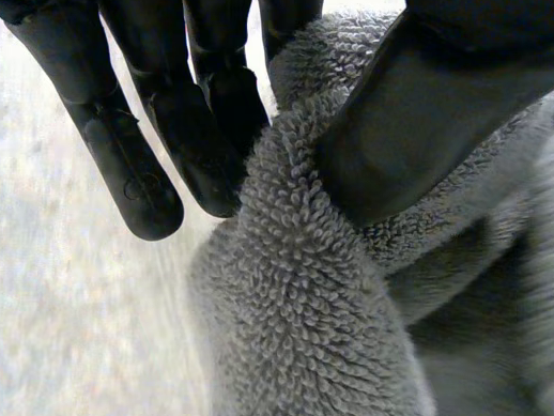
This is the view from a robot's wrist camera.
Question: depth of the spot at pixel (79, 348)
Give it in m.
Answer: around 0.582 metres

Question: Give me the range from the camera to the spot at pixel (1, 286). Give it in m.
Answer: around 0.547 metres

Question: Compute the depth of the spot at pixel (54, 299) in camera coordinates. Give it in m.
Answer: around 0.574 metres

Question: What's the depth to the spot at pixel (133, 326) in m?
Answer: around 0.619 metres

